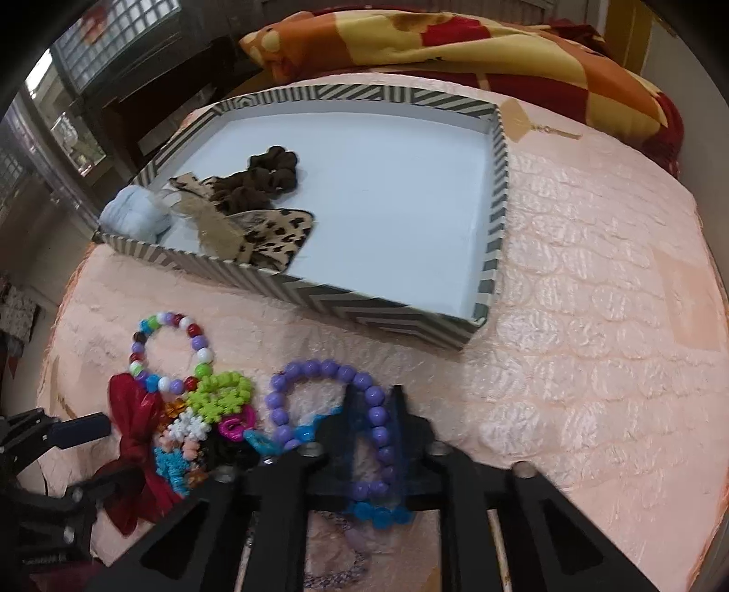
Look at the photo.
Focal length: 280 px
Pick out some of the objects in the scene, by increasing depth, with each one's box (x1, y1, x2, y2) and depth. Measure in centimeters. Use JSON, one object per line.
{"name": "pink hair tie", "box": [218, 405, 257, 442], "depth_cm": 11.4}
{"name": "multicolored bead bracelet", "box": [154, 372, 256, 496], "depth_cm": 11.8}
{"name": "multicolored bead bracelet", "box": [129, 312, 214, 396], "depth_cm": 12.3}
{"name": "brown scrunchie", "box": [204, 146, 298, 215], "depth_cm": 16.9}

